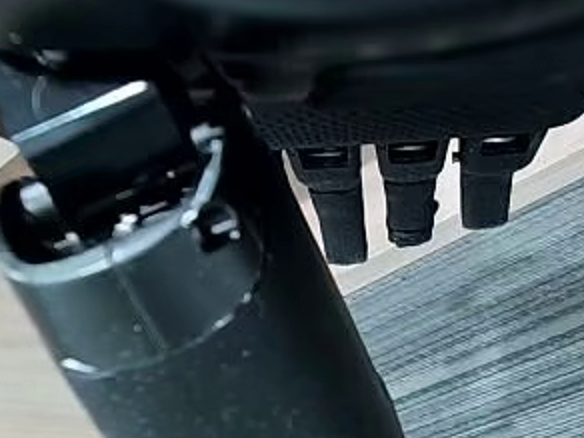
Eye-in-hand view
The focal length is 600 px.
How distant is the spot at pixel (x=317, y=381) from the spot at pixel (x=19, y=67), in m? Digits only.
0.04
Which of the two, the spot at pixel (x=47, y=361) or the spot at pixel (x=19, y=67), is further from the camera?
spot at pixel (x=47, y=361)
Relative to the spot at pixel (x=49, y=375), how far back does the spot at pixel (x=519, y=229) sit, in m? Digits only.
0.19
Please tell me the depth of the spot at pixel (x=551, y=125) as seen from the camera. Give it in m. Digits only.
0.08
